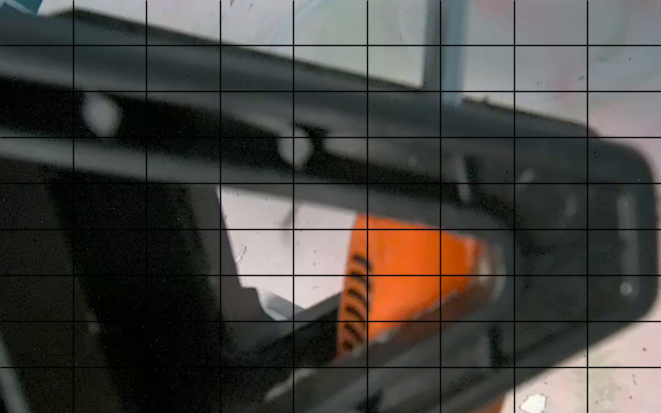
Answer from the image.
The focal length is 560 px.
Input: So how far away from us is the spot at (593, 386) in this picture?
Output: 24.8 centimeters
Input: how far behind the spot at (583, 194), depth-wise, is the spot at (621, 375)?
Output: 19.5 centimeters
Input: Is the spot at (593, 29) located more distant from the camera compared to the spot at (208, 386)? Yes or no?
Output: yes
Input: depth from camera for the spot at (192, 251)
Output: 9.1 centimeters
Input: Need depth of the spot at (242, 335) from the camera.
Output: 9.7 centimeters
